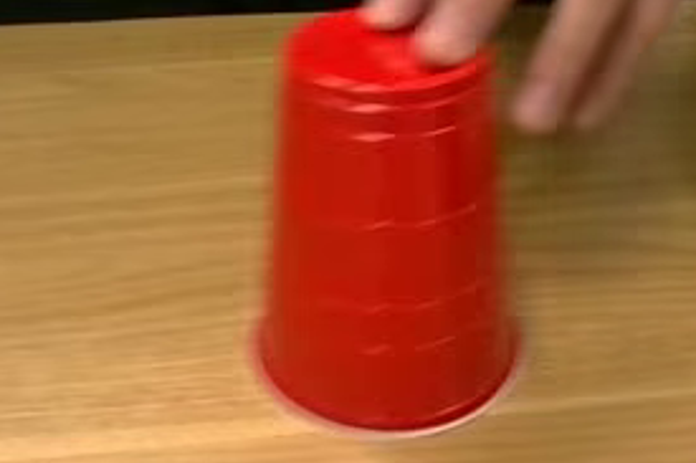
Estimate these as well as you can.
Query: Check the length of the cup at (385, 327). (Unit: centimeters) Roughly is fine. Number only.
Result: 12
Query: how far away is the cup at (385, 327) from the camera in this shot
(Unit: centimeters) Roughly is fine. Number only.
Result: 30
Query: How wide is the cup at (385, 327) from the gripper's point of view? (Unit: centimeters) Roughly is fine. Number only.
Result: 7
